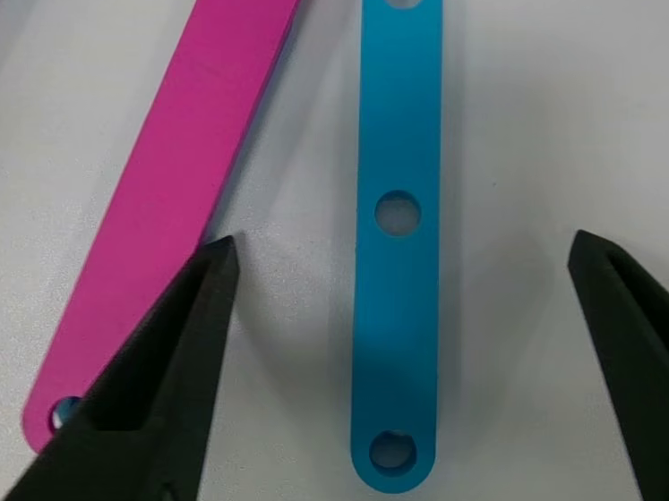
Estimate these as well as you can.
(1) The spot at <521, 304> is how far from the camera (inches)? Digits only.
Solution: 5
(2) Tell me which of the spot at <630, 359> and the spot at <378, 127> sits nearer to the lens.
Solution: spot at <630, 359>
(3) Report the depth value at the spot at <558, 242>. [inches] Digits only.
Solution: 5
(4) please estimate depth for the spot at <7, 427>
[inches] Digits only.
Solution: 5
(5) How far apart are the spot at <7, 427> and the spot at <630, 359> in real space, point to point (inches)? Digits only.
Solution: 5
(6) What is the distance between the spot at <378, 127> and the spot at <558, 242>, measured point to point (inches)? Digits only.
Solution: 2
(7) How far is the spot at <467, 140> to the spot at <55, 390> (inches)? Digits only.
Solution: 4
